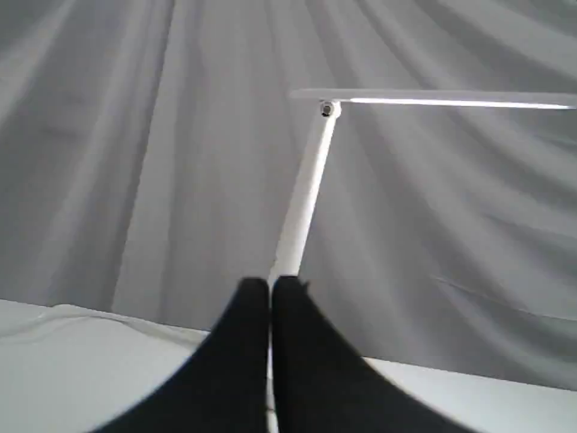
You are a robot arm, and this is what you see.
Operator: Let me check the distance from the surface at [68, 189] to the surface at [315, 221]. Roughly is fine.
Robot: 67 cm
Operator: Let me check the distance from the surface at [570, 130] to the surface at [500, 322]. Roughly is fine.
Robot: 59 cm
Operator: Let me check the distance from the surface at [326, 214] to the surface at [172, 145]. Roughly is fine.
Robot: 48 cm
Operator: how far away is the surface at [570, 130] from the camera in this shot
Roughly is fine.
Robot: 159 cm
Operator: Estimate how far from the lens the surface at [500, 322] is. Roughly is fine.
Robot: 165 cm
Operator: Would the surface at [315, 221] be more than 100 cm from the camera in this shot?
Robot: Yes
